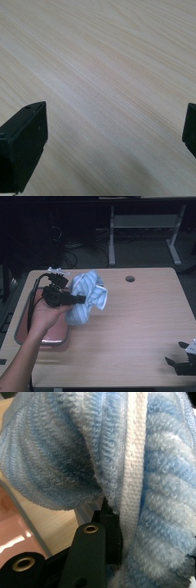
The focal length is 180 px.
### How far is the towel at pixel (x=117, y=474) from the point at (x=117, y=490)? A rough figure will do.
7 millimetres

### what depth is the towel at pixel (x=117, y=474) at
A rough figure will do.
70 millimetres

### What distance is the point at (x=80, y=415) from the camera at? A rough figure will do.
67 millimetres

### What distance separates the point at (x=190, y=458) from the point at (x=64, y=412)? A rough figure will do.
51 millimetres

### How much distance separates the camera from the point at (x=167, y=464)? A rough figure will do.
60 millimetres

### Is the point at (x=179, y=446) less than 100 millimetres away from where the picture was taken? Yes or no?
yes

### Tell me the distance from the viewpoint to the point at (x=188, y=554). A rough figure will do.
58 millimetres

